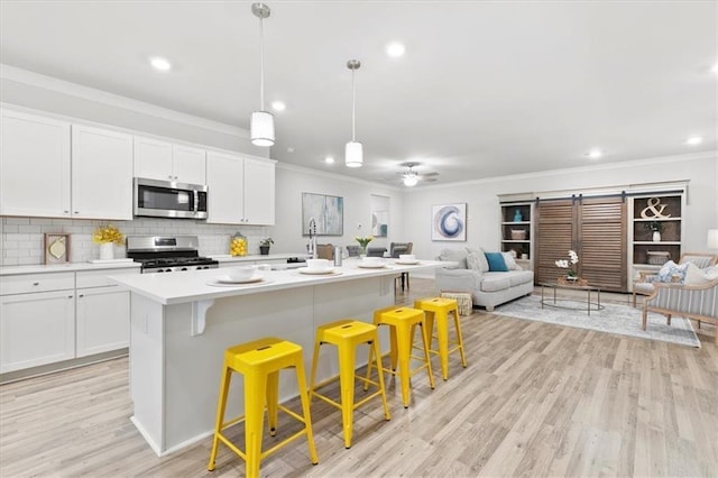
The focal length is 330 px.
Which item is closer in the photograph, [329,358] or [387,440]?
[387,440]

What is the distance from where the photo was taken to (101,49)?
2.70m

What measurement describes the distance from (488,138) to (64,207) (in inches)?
208

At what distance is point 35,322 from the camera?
2.80 meters

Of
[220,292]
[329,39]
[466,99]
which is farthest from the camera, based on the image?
[466,99]

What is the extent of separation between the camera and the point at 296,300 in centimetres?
241

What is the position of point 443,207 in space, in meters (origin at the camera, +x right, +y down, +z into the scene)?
(2.34, -0.88, 9.16)

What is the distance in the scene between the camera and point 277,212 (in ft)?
21.7

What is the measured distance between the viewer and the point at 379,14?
2.24 m

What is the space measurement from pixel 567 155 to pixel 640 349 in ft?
12.4

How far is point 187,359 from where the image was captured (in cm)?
186

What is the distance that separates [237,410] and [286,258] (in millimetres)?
3013

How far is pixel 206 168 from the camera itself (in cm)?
421

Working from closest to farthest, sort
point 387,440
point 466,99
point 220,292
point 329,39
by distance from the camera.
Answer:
point 220,292 → point 387,440 → point 329,39 → point 466,99

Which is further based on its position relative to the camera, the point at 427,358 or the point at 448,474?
the point at 427,358

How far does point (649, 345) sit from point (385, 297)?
3.00 meters

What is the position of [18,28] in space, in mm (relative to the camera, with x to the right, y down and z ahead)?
(-2509, -1550, 2447)

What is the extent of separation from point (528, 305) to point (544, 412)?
3.69 metres

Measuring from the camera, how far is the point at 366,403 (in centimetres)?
236

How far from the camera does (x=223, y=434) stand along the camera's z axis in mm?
1974

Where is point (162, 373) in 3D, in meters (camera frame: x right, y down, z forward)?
(-1.05, 0.71, 1.77)

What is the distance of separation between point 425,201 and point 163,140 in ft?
23.3

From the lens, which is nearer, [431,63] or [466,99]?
[431,63]
